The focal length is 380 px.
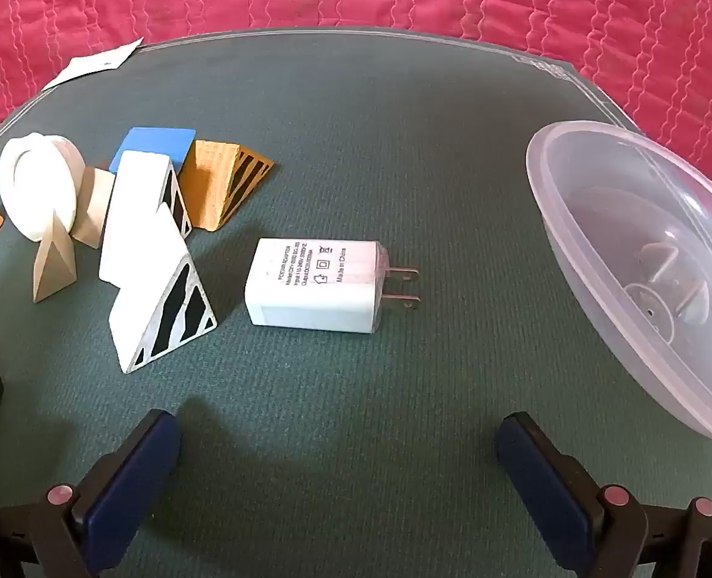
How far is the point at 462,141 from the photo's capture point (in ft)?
0.741

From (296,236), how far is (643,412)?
0.167m

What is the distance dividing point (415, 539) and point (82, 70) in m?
0.616

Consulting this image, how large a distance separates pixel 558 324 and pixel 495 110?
0.205 m

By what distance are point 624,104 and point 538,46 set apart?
0.182 meters

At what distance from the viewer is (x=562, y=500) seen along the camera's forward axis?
64 mm

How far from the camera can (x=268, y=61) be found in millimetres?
317

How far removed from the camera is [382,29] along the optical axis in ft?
1.382

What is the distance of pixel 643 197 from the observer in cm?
20.0

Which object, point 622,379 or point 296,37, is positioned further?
point 296,37

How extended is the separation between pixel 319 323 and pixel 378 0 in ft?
1.621

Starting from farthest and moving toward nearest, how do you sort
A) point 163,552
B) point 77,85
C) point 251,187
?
point 77,85
point 251,187
point 163,552

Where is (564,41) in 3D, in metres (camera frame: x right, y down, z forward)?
(0.310, -0.366, 0.403)

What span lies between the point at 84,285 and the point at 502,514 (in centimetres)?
18.9

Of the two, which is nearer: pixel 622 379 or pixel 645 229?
pixel 622 379

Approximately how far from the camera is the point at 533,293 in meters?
0.149

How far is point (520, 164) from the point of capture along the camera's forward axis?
0.708 ft

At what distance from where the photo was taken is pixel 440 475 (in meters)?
0.102

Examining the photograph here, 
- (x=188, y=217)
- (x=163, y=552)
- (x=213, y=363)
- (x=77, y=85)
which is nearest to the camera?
(x=163, y=552)

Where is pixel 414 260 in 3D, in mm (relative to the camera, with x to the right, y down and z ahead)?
(24, -12, 156)

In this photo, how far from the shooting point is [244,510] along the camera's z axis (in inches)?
3.64

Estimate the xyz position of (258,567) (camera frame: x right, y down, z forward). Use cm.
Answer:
(-2.6, 7.8, 8.2)

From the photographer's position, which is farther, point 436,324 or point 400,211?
point 400,211
